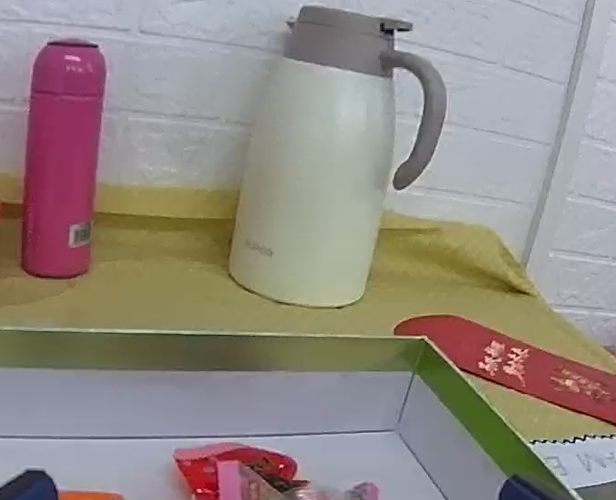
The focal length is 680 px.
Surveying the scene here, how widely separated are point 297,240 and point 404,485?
0.269m

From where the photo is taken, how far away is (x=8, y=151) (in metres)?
0.595

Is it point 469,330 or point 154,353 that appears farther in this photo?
point 469,330

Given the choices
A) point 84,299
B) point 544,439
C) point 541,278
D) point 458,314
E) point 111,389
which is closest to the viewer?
point 111,389

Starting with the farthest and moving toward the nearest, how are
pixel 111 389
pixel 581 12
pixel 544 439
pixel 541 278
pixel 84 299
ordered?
pixel 541 278, pixel 581 12, pixel 84 299, pixel 544 439, pixel 111 389

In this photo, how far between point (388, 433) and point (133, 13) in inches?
17.07

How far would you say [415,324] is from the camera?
0.606m

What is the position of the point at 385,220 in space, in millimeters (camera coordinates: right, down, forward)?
(83, -32, 724)

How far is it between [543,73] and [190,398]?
582 mm

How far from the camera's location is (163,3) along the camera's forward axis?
1.949 ft

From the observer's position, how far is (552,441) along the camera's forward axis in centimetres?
44.8

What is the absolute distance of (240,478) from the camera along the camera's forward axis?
0.287m

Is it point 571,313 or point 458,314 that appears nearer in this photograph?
point 458,314

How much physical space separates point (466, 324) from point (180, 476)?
14.07 inches

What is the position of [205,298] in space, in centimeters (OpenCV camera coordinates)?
(-8.9, 4.1, 58.3)

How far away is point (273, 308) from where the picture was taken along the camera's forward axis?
0.595m

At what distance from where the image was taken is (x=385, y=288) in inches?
26.93

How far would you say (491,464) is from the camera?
1.080 feet

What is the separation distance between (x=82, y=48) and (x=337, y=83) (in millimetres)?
213

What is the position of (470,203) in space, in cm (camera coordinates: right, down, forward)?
(18.8, -5.5, 77.0)

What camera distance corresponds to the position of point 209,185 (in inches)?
26.38

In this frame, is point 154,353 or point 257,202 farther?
point 257,202

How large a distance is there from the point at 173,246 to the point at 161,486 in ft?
1.150
